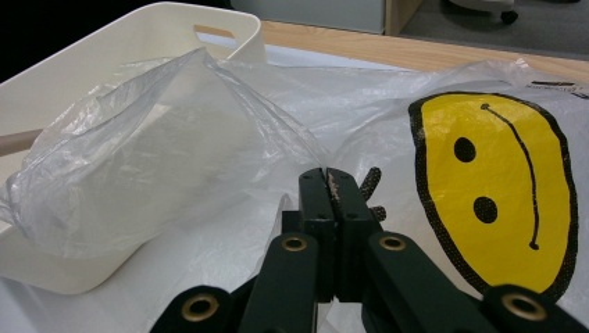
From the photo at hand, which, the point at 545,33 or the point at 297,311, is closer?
the point at 297,311

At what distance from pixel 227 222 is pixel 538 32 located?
1692 mm

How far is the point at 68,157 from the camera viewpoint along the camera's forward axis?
0.15 metres

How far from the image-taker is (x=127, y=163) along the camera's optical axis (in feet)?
0.60

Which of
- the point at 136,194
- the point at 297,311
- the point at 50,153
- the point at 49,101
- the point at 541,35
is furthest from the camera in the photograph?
the point at 541,35

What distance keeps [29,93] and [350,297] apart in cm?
37.6

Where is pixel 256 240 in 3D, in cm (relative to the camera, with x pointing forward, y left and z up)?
(23.3, 2.9, -5.8)

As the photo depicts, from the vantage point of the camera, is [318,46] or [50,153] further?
[318,46]

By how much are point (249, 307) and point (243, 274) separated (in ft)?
0.58

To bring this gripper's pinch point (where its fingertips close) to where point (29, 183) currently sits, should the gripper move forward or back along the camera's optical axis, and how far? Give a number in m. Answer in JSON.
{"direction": "forward", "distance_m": 0.027}

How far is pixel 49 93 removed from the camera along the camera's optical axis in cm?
31.3

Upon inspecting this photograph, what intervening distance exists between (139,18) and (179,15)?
53mm

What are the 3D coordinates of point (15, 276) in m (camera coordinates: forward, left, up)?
(0.182, 0.168, -0.067)

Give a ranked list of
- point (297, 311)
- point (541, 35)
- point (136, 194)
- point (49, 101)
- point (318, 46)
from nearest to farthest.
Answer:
1. point (297, 311)
2. point (136, 194)
3. point (49, 101)
4. point (318, 46)
5. point (541, 35)

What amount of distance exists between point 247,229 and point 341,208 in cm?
17.2

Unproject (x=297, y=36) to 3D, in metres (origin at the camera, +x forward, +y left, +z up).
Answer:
(0.468, -0.006, 0.201)

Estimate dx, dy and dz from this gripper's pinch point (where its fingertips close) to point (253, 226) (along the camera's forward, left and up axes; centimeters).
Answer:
(12.9, 4.1, -4.2)

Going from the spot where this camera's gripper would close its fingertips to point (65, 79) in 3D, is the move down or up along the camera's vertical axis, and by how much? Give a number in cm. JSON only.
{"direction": "up", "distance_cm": 9.9}

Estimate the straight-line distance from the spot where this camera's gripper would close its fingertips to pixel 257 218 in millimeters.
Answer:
143

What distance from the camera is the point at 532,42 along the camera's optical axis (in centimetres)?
129.2

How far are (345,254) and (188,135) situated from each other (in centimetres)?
16.3

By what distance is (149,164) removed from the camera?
0.20 metres

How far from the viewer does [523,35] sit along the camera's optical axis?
1337mm

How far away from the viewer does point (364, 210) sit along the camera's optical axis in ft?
0.26

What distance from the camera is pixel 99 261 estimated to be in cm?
21.7

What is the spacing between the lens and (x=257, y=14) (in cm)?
175.5

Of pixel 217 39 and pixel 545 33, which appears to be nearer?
pixel 217 39
